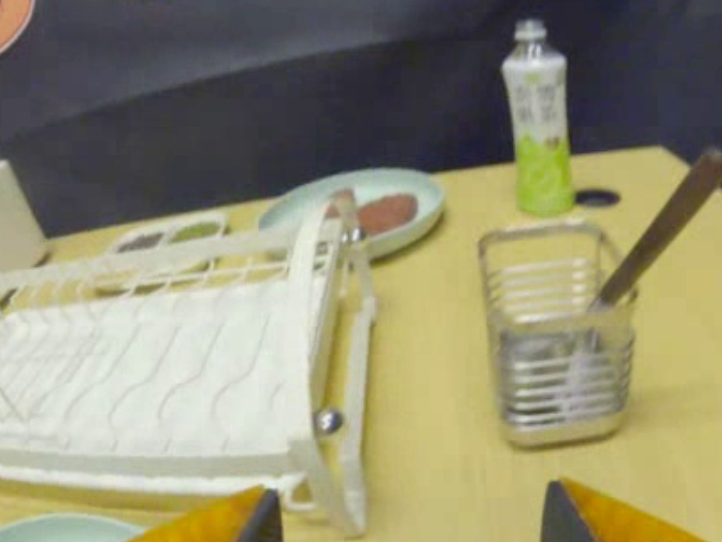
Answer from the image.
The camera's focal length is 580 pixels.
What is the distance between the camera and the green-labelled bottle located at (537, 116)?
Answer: Roughly 0.500 meters
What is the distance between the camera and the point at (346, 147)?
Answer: Roughly 0.825 meters
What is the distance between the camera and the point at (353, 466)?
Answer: Roughly 0.291 meters
